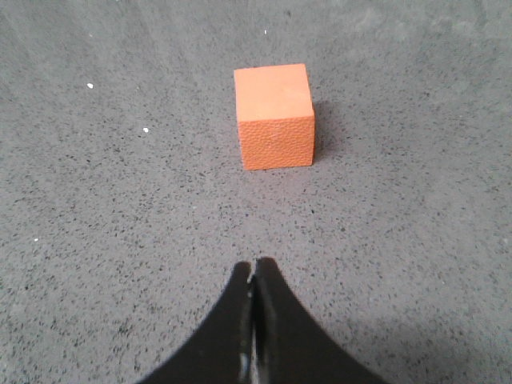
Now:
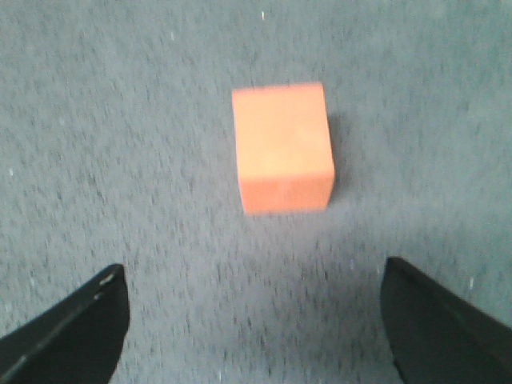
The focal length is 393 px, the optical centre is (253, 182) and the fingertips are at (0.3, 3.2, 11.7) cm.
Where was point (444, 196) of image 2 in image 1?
[412, 154]
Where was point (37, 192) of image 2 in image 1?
[70, 158]
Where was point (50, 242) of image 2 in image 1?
[78, 192]
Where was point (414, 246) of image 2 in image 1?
[387, 188]
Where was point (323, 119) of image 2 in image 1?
[305, 82]
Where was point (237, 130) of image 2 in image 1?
[237, 91]
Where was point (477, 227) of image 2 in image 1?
[441, 175]
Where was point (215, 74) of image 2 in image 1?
[222, 80]
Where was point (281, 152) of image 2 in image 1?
[272, 103]
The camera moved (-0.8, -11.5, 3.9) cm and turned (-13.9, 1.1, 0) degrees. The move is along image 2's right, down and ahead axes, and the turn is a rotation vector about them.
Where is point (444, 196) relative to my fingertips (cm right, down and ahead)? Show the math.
Same point in image 1: (412, 154)
Lens distortion: small
Corrected for the turn = (412, 154) rotated by (13.9, -1.1, 0) degrees = (411, 55)
Shift in y = 55 - 196 = -141 px
Pixels from centre = 55 - 182 = -127 px
Depth = (focal length * move down - pixels from centre * move ahead) / shift = (393 * (-11.5) - (-127) * 3.9) / (-141) = (-4519.5 - (-495.3)) / (-141) = -4024.2 / (-141) = 28.5 cm
Right of the camera: about 13.7 cm
Down from the camera: about 1.0 cm
From the fingertips = (right, down, depth) - fingertips = (13.7, 1.0, 28.5) - (0.3, 3.2, 11.7) = (13.4, -2.2, 16.8) cm
If I closed now, would that point be between the fingertips? no
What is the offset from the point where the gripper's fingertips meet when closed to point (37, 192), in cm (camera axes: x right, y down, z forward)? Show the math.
Same point in image 1: (70, 158)
Lens distortion: small
Corrected for the turn = (70, 158) rotated by (13.9, -1.1, 0) degrees = (52, 58)
Shift in y = 58 - 192 = -134 px
Pixels from centre = 58 - 182 = -124 px
Depth = (focal length * move down - pixels from centre * move ahead) / shift = (393 * (-11.5) - (-124) * 3.9) / (-134) = (-4519.5 - (-483.6)) / (-134) = -4035.9 / (-134) = 30.1 cm
Right of the camera: about -16.4 cm
Down from the camera: about 0.7 cm
From the fingertips = (right, down, depth) - fingertips = (-16.4, 0.7, 30.1) - (0.3, 3.2, 11.7) = (-16.7, -2.5, 18.4) cm
If I closed now, would that point be between the fingertips? no
